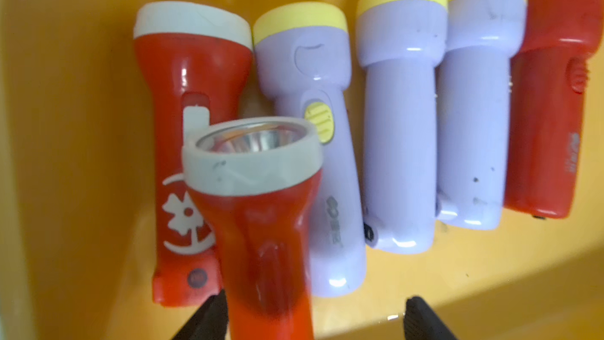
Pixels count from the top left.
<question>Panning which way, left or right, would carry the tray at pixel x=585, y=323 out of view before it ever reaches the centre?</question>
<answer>left</answer>
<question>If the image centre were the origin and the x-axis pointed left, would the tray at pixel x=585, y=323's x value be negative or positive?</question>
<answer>negative</answer>
